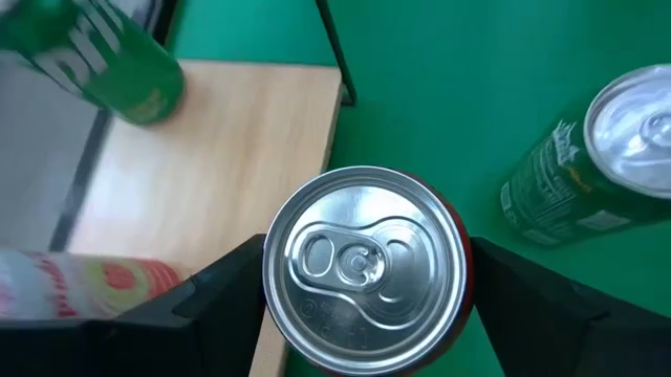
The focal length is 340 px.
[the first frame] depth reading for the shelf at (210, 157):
260 millimeters.
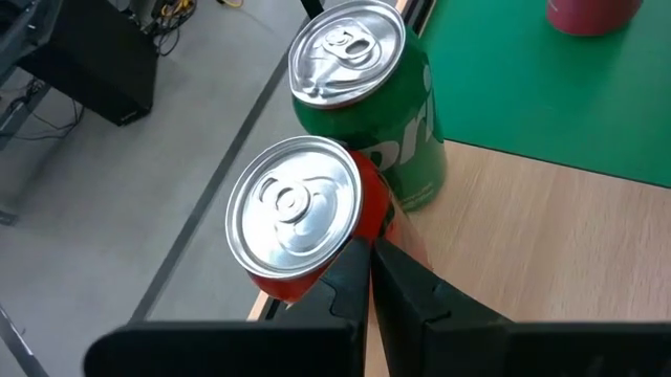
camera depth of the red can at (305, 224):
110 millimeters.
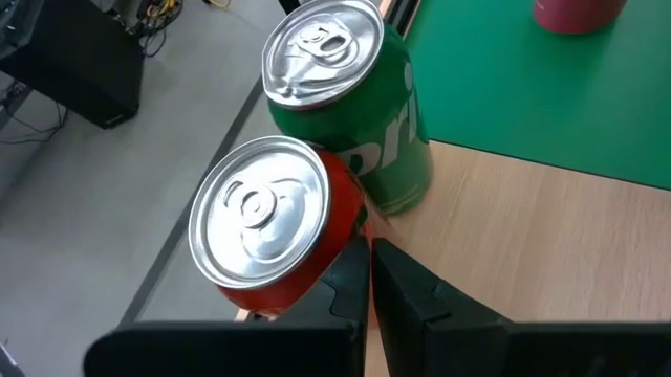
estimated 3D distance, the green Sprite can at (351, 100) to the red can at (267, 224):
53 millimeters.
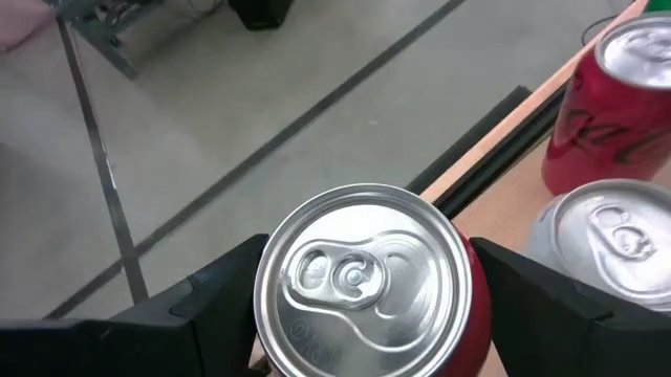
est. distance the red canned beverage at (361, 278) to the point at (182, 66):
2477 millimeters.
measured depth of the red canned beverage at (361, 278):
82 millimeters.
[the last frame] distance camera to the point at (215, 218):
1490 millimeters.
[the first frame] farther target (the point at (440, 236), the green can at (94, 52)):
The green can at (94, 52).
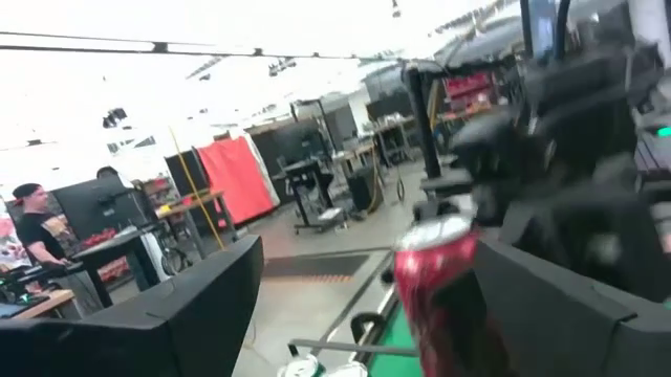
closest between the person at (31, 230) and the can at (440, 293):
The can.
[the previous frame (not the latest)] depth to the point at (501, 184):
281 millimeters.
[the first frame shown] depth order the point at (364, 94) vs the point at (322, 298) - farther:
The point at (364, 94).
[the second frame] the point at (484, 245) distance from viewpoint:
204 millimeters.
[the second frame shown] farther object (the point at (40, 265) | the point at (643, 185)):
The point at (40, 265).
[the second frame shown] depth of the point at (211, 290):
1312 millimeters.
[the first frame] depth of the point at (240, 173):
251 millimeters.
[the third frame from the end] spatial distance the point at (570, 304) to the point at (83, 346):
1821 millimeters.
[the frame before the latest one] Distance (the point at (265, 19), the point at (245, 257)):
2240 millimeters.
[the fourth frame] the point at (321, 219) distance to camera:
94 millimeters.
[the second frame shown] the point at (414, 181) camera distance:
186 millimeters.
